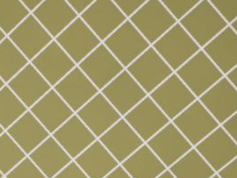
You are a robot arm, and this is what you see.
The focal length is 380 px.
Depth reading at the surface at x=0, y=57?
about 0.295 metres
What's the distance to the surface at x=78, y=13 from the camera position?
about 0.280 metres
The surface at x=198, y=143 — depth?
about 0.274 metres
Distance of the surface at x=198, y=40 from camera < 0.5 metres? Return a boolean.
true
